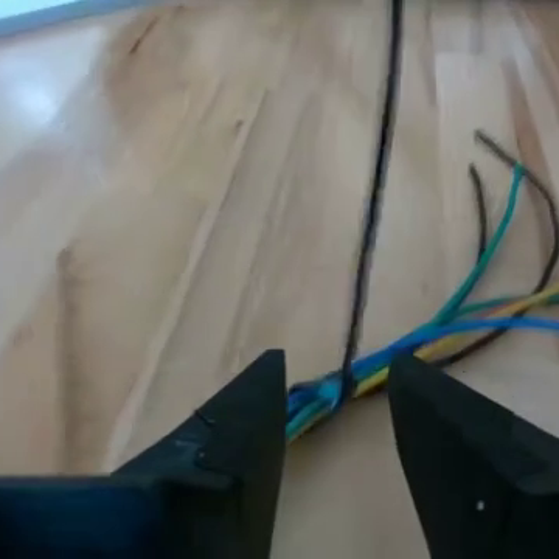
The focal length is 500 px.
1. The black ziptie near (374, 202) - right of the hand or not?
Yep.
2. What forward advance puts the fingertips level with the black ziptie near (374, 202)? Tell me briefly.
About 10.8 cm, forward only.
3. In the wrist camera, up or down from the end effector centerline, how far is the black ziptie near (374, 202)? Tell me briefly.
1.6 cm up relative to the gripper axis.
